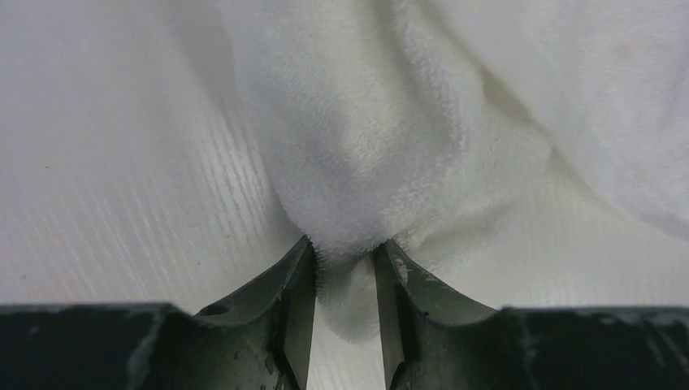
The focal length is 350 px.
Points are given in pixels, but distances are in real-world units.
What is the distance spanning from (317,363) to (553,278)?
4.72 inches

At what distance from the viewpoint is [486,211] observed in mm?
147

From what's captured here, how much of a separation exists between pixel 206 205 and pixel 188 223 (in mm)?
11

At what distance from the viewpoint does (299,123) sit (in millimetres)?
129

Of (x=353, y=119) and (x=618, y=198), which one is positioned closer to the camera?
(x=353, y=119)

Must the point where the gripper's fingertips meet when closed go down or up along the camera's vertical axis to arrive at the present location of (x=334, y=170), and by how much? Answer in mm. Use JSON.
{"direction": "up", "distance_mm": 28}

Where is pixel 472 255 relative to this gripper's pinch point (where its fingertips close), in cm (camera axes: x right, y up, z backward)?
(5.5, -0.7, -0.4)

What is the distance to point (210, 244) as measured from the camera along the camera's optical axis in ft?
0.47

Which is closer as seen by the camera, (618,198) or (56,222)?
(56,222)

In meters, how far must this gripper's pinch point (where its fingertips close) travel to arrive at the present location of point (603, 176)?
0.12

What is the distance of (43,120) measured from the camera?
0.13 meters

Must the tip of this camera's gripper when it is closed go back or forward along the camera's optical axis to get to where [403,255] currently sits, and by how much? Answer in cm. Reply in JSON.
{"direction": "back", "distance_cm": 3.7}

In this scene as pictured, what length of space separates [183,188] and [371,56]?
89 mm

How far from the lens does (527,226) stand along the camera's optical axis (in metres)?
0.16

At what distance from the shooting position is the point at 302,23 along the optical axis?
0.395ft

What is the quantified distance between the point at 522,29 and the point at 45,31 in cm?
17.3

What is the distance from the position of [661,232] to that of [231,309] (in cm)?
20.2

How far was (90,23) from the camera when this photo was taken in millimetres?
122

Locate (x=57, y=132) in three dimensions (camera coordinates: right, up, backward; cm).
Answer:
(-10.8, 2.4, -12.9)

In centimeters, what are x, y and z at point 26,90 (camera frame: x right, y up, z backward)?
(-11.6, 3.8, -12.5)

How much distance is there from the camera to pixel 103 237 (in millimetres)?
139

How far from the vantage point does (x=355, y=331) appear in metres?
0.15

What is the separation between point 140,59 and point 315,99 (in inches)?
2.58

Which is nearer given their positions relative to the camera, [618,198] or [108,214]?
[108,214]

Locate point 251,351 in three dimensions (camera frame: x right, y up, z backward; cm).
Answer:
(-1.5, -2.3, -5.3)
